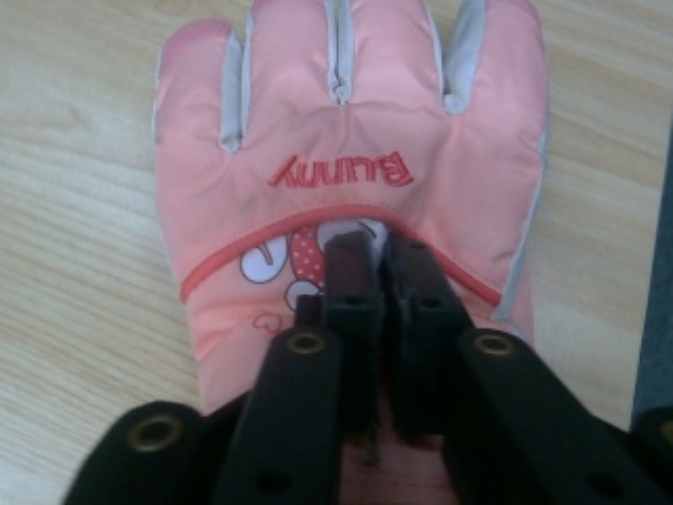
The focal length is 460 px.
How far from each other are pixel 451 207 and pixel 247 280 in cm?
5.2

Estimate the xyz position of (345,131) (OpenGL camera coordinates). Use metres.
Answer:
(0.002, 0.029, -0.110)

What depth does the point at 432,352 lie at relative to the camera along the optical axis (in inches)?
3.07

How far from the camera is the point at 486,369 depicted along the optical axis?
0.066 m

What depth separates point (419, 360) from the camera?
7.8 centimetres

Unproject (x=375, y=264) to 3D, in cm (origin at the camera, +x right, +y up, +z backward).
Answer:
(0.8, -0.2, -9.9)

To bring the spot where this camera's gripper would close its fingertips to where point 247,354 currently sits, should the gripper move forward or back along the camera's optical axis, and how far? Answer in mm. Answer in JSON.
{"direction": "back", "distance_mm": 21}

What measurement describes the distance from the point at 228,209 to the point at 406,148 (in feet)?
0.148

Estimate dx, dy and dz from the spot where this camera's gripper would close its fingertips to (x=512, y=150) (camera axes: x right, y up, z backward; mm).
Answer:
(38, 32, -3)

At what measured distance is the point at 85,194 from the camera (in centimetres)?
13.7

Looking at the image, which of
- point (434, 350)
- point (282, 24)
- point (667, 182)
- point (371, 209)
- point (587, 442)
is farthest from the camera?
point (667, 182)

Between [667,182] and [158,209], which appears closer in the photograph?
[158,209]

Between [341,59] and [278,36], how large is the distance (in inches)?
0.74

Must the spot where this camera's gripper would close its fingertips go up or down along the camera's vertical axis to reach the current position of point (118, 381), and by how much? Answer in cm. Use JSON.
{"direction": "down", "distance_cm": 2.8}

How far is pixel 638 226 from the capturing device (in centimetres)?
15.5

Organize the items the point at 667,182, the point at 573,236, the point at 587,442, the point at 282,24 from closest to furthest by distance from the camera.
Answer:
the point at 587,442, the point at 282,24, the point at 573,236, the point at 667,182

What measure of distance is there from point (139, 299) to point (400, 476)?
8.5 centimetres

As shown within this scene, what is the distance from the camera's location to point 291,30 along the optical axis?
0.126 metres

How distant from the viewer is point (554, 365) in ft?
0.443

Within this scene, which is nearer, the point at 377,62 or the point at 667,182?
the point at 377,62

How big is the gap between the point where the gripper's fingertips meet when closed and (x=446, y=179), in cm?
3.2

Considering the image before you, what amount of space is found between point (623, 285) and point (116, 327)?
15.4 cm

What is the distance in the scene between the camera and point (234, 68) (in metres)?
0.126

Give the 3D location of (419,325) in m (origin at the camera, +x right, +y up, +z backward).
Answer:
(0.014, -0.012, -0.076)

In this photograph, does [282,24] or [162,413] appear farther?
[282,24]

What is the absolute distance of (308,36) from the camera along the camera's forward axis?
12.4cm

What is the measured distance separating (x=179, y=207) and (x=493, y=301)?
0.251 ft
